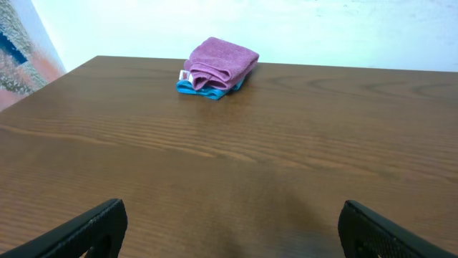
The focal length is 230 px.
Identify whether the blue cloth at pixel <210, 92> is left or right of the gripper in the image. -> From what I can see, left.
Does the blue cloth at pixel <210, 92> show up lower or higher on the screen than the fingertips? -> The blue cloth at pixel <210, 92> is higher in the image.
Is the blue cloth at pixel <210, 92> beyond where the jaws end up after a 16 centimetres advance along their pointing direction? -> yep
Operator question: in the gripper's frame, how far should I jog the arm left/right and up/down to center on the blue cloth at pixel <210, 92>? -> Move the gripper 4.0 centimetres to the left and 6.6 centimetres down.
